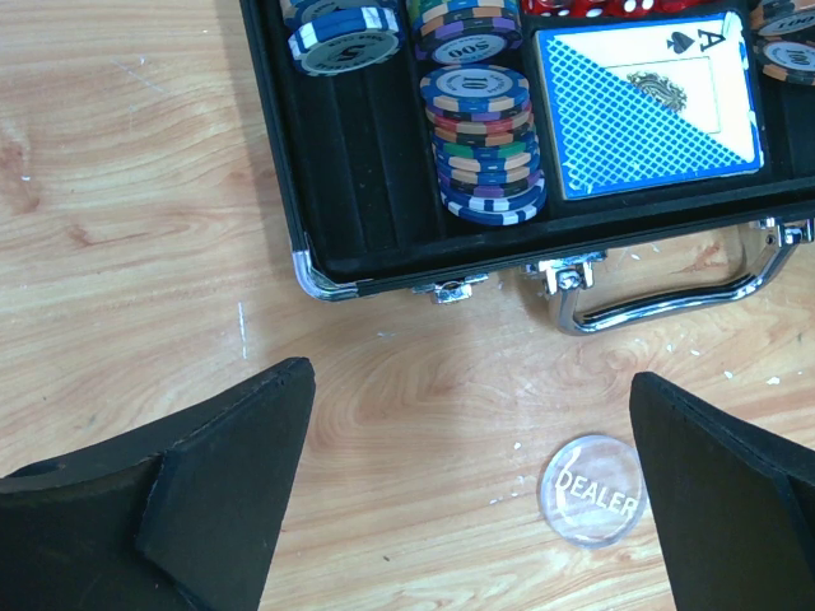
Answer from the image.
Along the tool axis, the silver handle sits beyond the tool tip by 2.6 inches.
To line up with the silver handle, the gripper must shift right.
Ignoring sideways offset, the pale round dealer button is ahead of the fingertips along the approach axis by 0.6 inches.
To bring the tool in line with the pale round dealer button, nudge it right.
